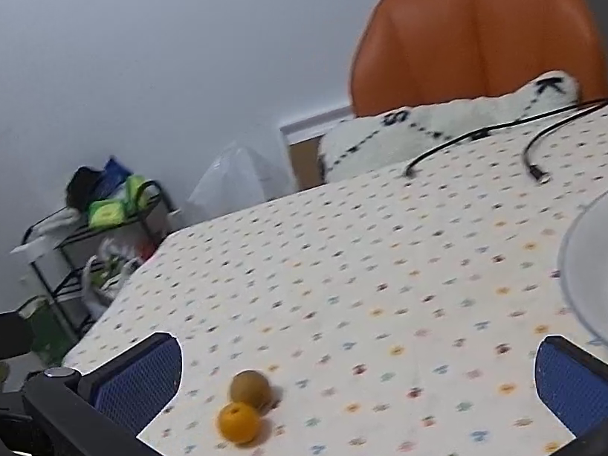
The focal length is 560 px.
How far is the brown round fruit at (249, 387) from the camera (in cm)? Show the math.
Physical size ~ 2.7 cm
Endpoints: (232, 380), (273, 398)
Size in the image = sqrt((273 - 232)**2 + (398 - 380)**2) = 45 px
Distance from the camera = focal length * physical size / size in the image = 560 * 2.7 / 45 = 33.6 cm
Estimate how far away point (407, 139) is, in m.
0.925
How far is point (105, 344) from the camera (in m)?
0.468
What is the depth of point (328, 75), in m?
1.803
